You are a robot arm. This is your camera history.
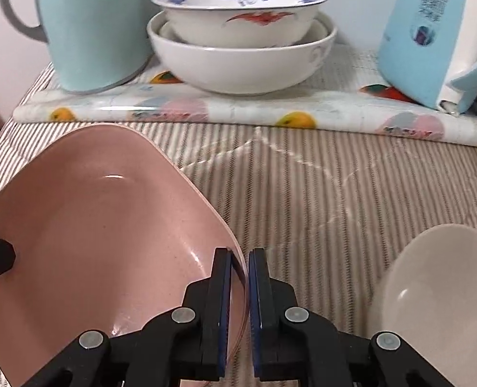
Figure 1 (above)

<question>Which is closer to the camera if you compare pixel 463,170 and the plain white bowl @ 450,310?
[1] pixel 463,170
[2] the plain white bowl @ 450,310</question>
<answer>[2]</answer>
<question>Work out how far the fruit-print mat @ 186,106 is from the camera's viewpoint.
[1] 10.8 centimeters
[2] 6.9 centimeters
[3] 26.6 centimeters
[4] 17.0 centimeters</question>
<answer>[3]</answer>
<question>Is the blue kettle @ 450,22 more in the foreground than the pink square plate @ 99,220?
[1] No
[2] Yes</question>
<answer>[1]</answer>
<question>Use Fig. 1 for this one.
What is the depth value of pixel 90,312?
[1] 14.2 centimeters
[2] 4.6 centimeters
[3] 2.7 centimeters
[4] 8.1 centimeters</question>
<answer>[1]</answer>
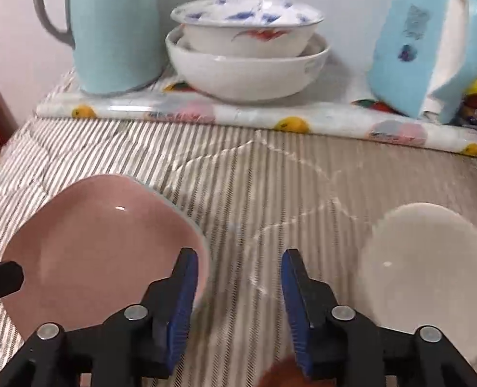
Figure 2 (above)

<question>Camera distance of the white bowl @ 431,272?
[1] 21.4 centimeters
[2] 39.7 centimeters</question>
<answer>[1]</answer>
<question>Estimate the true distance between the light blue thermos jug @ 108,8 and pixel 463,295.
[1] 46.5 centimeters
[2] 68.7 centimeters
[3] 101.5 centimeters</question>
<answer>[1]</answer>
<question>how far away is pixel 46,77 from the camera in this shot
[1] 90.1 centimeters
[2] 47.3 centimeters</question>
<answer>[2]</answer>
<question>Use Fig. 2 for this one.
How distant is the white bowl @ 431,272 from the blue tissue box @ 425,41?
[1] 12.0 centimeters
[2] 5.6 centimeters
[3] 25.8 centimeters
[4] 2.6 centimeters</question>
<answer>[3]</answer>
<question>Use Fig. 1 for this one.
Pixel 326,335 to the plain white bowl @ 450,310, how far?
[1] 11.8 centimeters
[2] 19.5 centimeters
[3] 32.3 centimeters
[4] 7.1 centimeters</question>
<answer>[2]</answer>
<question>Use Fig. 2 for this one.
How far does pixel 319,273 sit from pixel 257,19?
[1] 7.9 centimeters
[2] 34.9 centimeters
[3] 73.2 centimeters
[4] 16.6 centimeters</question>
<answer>[2]</answer>
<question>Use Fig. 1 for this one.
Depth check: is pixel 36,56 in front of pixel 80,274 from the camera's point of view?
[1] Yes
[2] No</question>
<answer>[2]</answer>
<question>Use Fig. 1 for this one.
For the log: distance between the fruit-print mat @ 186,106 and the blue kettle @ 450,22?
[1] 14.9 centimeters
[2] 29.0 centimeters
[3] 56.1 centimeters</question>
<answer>[2]</answer>
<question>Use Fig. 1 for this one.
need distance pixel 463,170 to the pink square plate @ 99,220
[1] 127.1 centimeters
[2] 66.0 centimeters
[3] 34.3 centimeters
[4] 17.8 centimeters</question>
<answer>[3]</answer>
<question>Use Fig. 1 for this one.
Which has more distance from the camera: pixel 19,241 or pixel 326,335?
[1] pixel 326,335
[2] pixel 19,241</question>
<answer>[2]</answer>
